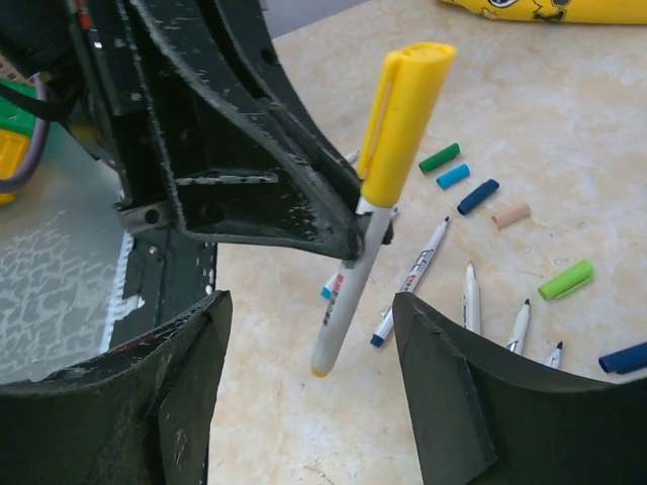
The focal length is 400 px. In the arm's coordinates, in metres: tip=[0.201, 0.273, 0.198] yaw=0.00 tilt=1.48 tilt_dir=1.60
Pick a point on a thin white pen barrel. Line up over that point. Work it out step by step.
Thin white pen barrel: pixel (354, 275)
Where the gripper would land: (386, 407)
Gap right in the image ≈ 0.020 m (measured parallel to the ground, though from here the point appears left of the landing spot)
Gap up in the image ≈ -0.003 m
Image right, in the arm's axes = (cos(yaw), sin(yaw)) = (cos(0.00), sin(0.00)) = (1.000, 0.000)
Image up, in the arm's axes = (-sin(yaw), cos(yaw)) = (0.000, 1.000)
Move = gap right × image right + gap up × image up = 0.020 × (1.000, 0.000) + (-0.003) × (0.000, 1.000) = (0.020, -0.003) m
New position = tip + move = (0.201, 0.273) + (0.020, -0.003) = (0.221, 0.270) m
Distance to move = √(0.020² + (-0.003)²) = 0.02022 m
Lined up to begin with (within 0.02 m)? 0.02022 ≥ 0.02, so no
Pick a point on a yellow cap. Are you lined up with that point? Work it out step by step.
Yellow cap: pixel (414, 71)
Where the gripper would land: (386, 407)
Gap right in the image ≈ 0.046 m
Gap up in the image ≈ 0.011 m
Image right, in the arm's axes = (cos(yaw), sin(yaw)) = (cos(0.00), sin(0.00)) = (1.000, 0.000)
Image up, in the arm's axes = (-sin(yaw), cos(yaw)) = (0.000, 1.000)
Move = gap right × image right + gap up × image up = 0.046 × (1.000, 0.000) + 0.011 × (0.000, 1.000) = (0.046, 0.011) m
New position = tip + move = (0.201, 0.273) + (0.046, 0.011) = (0.247, 0.284) m
Distance to move = √(0.046² + 0.011²) = 0.047 m
Lined up (within 0.02 m)? 0.047 ≥ 0.02, so no
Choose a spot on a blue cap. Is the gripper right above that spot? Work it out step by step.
Blue cap: pixel (457, 174)
Where the gripper would land: (386, 407)
Gap right in the image ≈ 0.090 m
Gap up in the image ≈ 0.201 m
Image right, in the arm's axes = (cos(yaw), sin(yaw)) = (cos(0.00), sin(0.00)) = (1.000, 0.000)
Image up, in the arm's axes = (-sin(yaw), cos(yaw)) = (0.000, 1.000)
Move = gap right × image right + gap up × image up = 0.090 × (1.000, 0.000) + 0.201 × (0.000, 1.000) = (0.090, 0.201) m
New position = tip + move = (0.201, 0.273) + (0.090, 0.201) = (0.291, 0.474) m
Distance to move = √(0.090² + 0.201²) = 0.220 m
Lined up (within 0.02 m)? 0.220 ≥ 0.02, so no
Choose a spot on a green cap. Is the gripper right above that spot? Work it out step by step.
Green cap: pixel (578, 275)
Where the gripper would land: (386, 407)
Gap right in the image ≈ 0.155 m
Gap up in the image ≈ 0.079 m
Image right, in the arm's axes = (cos(yaw), sin(yaw)) = (cos(0.00), sin(0.00)) = (1.000, 0.000)
Image up, in the arm's axes = (-sin(yaw), cos(yaw)) = (0.000, 1.000)
Move = gap right × image right + gap up × image up = 0.155 × (1.000, 0.000) + 0.079 × (0.000, 1.000) = (0.155, 0.079) m
New position = tip + move = (0.201, 0.273) + (0.155, 0.079) = (0.356, 0.352) m
Distance to move = √(0.155² + 0.079²) = 0.174 m
Lined up (within 0.02 m)? 0.174 ≥ 0.02, so no
